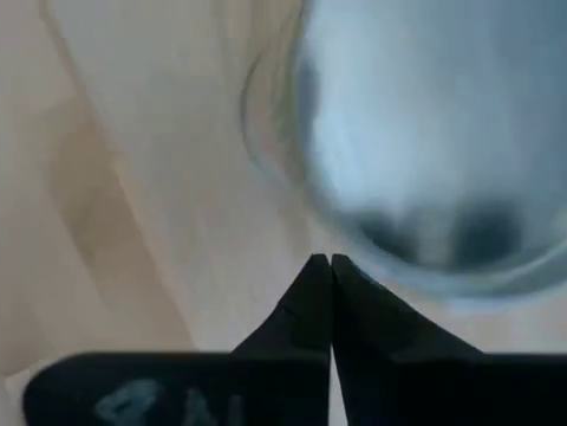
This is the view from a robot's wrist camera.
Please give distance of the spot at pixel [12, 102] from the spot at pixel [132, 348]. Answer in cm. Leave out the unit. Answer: 19.9
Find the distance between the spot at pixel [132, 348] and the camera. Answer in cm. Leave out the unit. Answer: 30.6
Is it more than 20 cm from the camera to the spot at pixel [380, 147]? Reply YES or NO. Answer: NO
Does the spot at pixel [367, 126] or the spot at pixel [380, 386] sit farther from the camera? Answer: spot at pixel [367, 126]
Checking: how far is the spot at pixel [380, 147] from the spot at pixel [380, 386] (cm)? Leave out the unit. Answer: 10.2
